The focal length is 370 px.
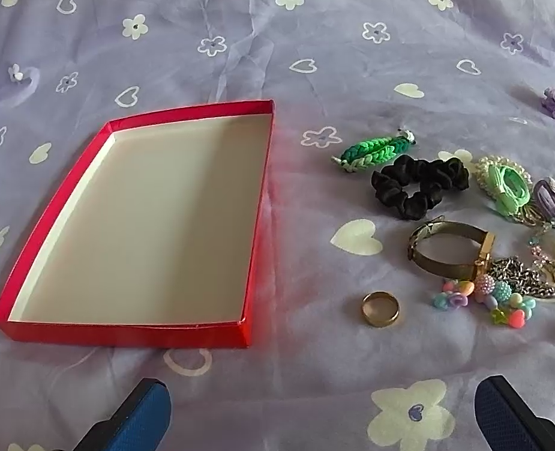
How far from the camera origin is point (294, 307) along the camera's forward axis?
0.745ft

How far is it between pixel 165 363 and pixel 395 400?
143 millimetres

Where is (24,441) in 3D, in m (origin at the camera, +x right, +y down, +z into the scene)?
(-0.179, 0.134, 0.176)

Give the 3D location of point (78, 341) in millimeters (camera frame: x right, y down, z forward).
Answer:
(-141, 74, 222)

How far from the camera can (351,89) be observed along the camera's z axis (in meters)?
0.430

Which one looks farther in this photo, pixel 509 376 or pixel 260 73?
pixel 260 73

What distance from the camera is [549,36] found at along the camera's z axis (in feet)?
1.484

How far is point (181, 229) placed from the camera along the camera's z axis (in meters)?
0.304

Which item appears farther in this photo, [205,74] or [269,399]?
[205,74]

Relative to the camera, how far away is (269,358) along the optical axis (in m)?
0.203

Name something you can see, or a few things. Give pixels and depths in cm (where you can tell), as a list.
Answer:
- green braided band (371, 150)
- shallow red tray (257, 199)
- black scrunchie (417, 187): 28.9 cm
- gold ring (381, 309)

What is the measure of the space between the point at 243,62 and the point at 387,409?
1.559ft

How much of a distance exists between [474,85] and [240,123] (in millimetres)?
320

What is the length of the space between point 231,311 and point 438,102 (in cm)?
34.4

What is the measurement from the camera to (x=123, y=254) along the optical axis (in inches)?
11.42

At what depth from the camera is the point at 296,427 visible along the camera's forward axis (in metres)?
0.150

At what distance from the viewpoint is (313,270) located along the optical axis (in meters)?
0.247

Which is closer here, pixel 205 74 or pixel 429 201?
pixel 429 201
